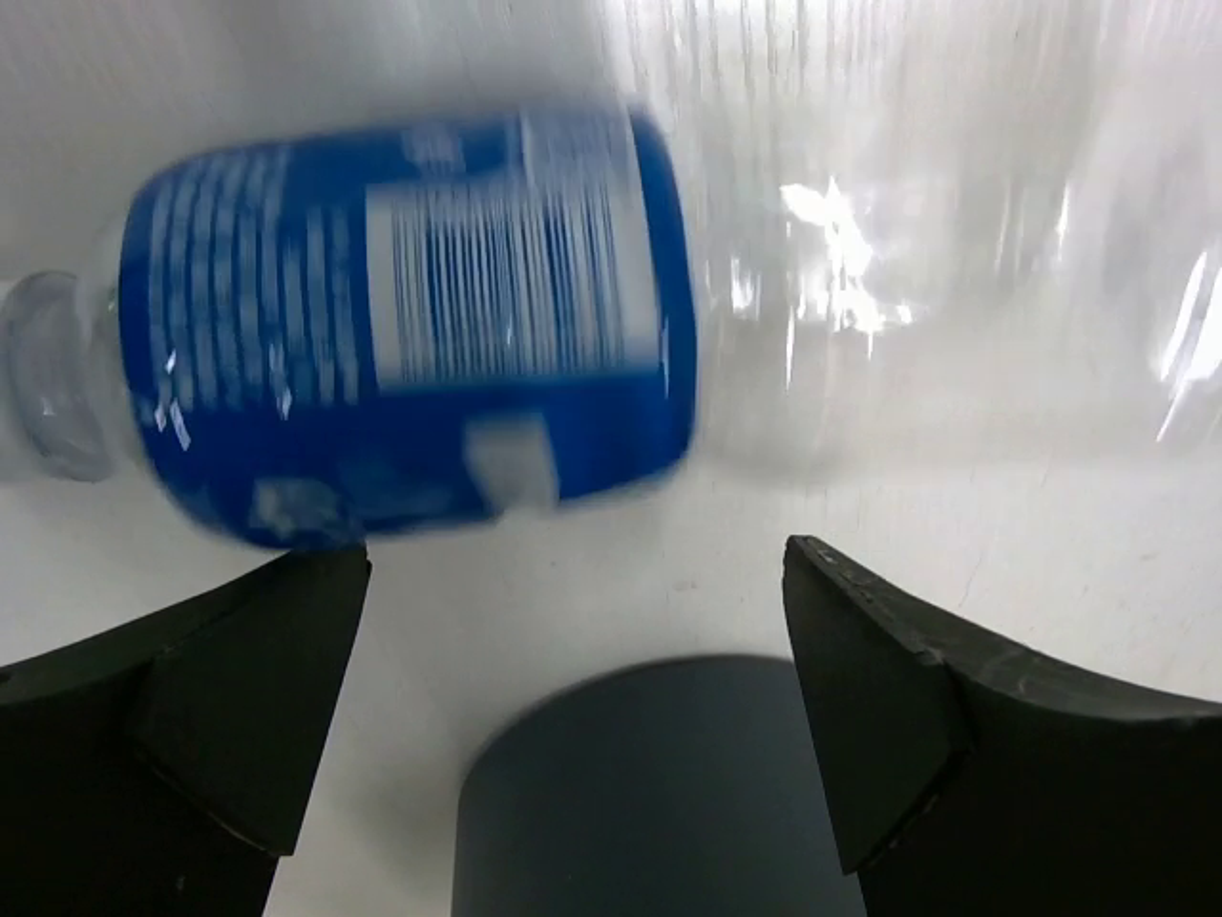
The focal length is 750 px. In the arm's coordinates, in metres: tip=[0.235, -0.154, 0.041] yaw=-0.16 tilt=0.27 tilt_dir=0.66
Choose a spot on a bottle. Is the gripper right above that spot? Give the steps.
Bottle: pixel (354, 335)
Going straight down, the gripper lands at: (547, 446)
Gap right in the picture ~ -0.028 m
Gap up in the picture ~ 0.065 m
Picture right, in the arm's axes = (cos(yaw), sin(yaw)) = (cos(-0.16), sin(-0.16)) = (0.987, -0.159)
Picture up, in the arm's axes = (-sin(yaw), cos(yaw)) = (0.159, 0.987)
Move = gap right * picture right + gap up * picture up = -0.028 * (0.987, -0.159) + 0.065 * (0.159, 0.987) = (-0.017, 0.069) m
Goal = tip + move = (0.235, -0.154) + (-0.017, 0.069) = (0.218, -0.085) m
Length of the move = sqrt((-0.017)**2 + 0.069**2) = 0.071 m
Lined up (within 0.02 m)? 0.071 >= 0.02, so no
